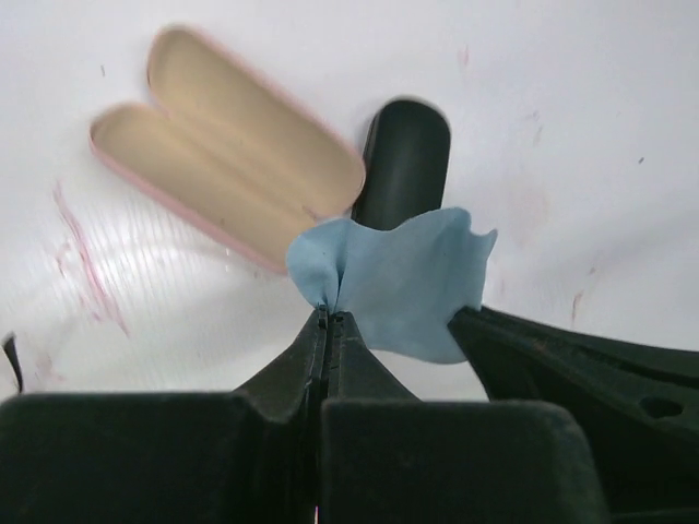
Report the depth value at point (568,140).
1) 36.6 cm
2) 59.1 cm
1
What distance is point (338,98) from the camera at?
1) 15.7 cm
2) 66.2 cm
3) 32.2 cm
3
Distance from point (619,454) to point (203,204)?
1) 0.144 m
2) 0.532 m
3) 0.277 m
3
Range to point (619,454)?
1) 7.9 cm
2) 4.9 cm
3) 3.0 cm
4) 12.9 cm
4
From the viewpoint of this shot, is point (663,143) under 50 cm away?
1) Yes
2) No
1
